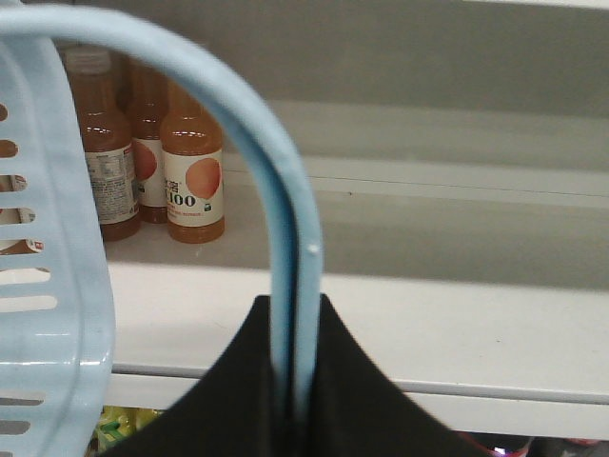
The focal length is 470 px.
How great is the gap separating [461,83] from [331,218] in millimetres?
234

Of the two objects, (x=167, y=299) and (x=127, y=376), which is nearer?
(x=127, y=376)

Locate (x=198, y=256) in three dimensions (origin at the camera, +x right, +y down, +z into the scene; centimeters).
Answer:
(-9.9, 5.0, 49.2)

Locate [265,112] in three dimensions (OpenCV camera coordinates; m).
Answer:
(-0.005, -0.017, 0.082)

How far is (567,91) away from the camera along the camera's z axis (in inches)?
23.30

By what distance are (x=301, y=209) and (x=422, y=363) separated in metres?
0.339

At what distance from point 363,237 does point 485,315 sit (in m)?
0.161

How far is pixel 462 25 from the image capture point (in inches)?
21.89

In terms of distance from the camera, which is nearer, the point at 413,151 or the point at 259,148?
the point at 259,148

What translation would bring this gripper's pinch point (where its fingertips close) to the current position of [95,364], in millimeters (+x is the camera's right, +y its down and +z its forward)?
(-97, 46, 112)

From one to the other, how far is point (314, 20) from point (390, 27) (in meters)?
0.090

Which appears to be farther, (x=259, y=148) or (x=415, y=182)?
(x=415, y=182)

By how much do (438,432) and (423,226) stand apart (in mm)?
538

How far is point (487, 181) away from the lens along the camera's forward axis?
2.135ft

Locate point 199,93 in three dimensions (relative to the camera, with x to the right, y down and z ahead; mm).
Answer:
(-16, -19, 78)

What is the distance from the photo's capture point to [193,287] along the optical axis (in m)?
0.460

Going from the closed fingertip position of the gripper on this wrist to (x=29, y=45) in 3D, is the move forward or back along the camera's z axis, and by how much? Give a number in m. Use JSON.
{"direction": "forward", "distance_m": 0.047}

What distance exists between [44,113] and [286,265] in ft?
0.481

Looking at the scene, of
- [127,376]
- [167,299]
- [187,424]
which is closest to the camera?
[187,424]

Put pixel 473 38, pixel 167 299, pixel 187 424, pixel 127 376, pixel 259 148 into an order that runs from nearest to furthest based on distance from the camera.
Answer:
1. pixel 187 424
2. pixel 259 148
3. pixel 127 376
4. pixel 167 299
5. pixel 473 38

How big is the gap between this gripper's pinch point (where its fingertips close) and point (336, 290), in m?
0.358

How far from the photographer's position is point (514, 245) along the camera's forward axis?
55.4 cm

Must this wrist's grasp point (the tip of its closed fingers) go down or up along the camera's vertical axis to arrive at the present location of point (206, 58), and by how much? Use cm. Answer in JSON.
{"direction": "up", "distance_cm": 5.5}

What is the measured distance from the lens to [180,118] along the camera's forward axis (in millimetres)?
447

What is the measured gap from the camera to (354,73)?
0.593m

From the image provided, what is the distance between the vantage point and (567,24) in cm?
54.7

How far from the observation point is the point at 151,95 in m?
0.477
